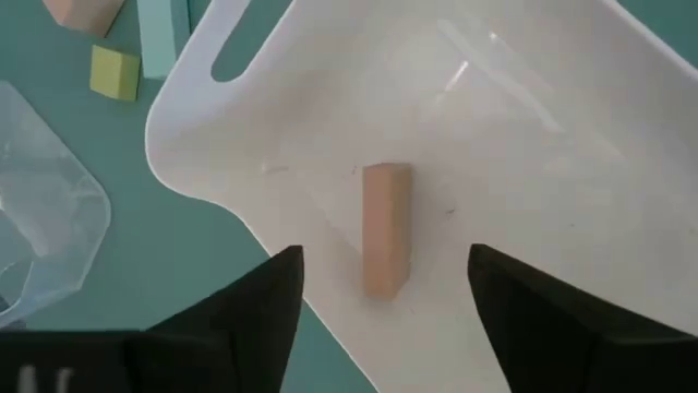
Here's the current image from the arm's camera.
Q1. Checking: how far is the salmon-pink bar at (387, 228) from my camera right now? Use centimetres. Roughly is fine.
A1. The camera is 15 cm from the salmon-pink bar at (387, 228).

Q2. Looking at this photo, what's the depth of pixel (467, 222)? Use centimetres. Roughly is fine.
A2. Approximately 17 cm.

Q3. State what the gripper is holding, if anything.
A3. Nothing; it's open and empty

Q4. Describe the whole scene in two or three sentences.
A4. A large white tray with a cut-out handle lies on a teal surface, with a salmon-pink rectangular block inside it. To the left are a clear plastic container and a few small blocks in yellow-green, pale blue and pink. Two dark gripper fingers reach in from the bottom of the view.

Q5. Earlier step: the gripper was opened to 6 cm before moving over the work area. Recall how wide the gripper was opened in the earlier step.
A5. 6 cm

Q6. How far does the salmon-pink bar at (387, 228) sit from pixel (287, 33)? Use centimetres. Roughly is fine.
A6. Looks like 9 cm.

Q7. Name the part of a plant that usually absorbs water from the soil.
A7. The roots

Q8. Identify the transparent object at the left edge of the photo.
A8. It is a clear plastic container with angled corners.

